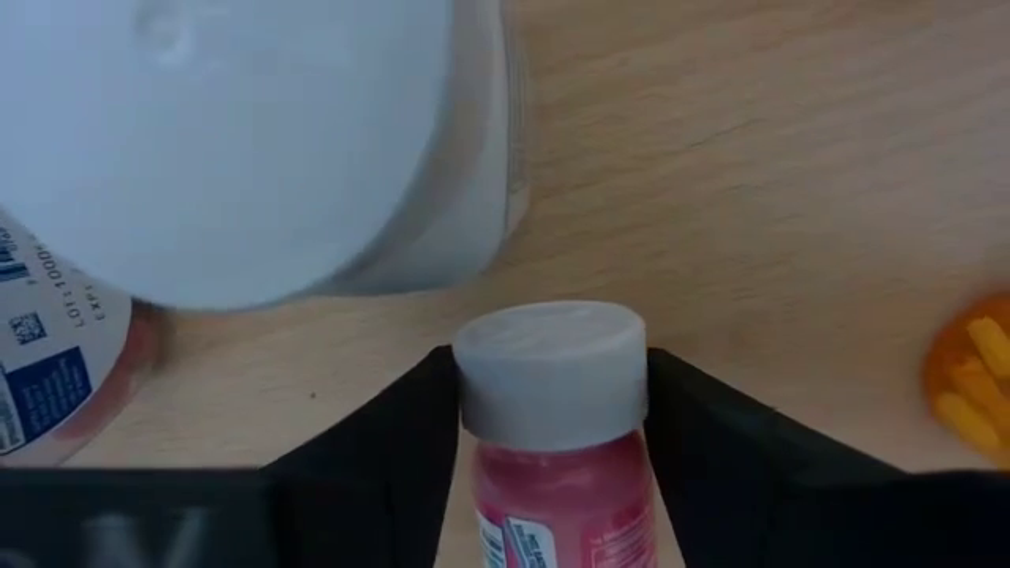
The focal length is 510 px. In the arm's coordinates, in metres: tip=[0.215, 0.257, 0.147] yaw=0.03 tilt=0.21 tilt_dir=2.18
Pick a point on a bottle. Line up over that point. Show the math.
Bottle: pixel (548, 355)
Spot straight below the gripper: (555, 377)
Error right in the picture ≈ -0.001 m
Error up in the picture ≈ 0.012 m
Picture right, in the arm's axes = (cos(yaw), sin(yaw)) = (cos(0.03), sin(0.03)) = (1.000, 0.030)
Picture up, in the arm's axes = (-sin(yaw), cos(yaw)) = (-0.030, 1.000)
Move = error right * picture right + error up * picture up = -0.001 * (1.000, 0.030) + 0.012 * (-0.030, 1.000) = (-0.001, 0.012) m
New position = tip + move = (0.215, 0.257) + (-0.001, 0.012) = (0.214, 0.269) m
Length of the move = sqrt((-0.001)^2 + 0.012^2) = 0.012 m
Already lined up (within 0.02 m)? 0.012 < 0.02, so yes
